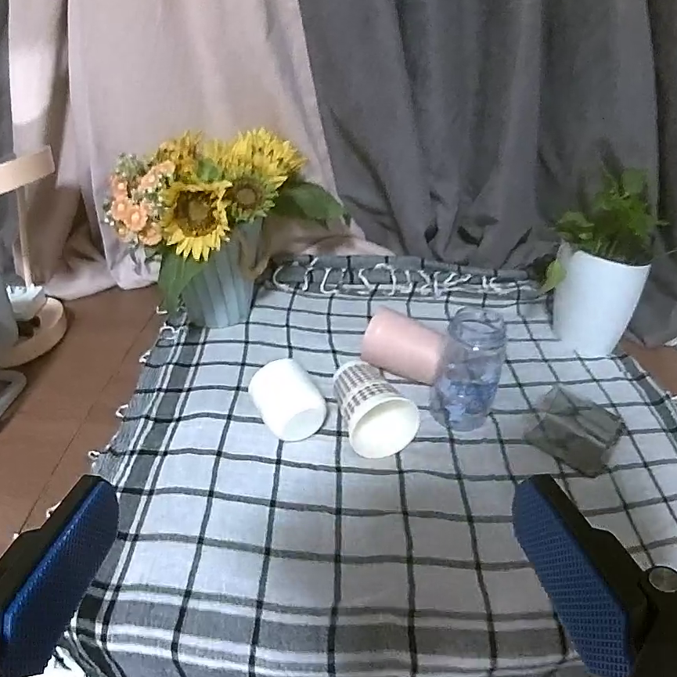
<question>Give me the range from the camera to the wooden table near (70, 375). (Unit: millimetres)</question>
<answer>595 millimetres</answer>
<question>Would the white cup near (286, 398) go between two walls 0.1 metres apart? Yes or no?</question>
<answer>yes</answer>
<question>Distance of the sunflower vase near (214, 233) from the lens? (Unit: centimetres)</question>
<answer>53.0 centimetres</answer>
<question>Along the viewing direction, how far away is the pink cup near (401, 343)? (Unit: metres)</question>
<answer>0.557 metres</answer>
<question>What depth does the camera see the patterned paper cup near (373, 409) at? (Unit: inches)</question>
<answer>17.4 inches</answer>
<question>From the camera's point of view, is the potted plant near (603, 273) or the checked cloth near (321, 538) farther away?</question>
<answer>the potted plant</answer>
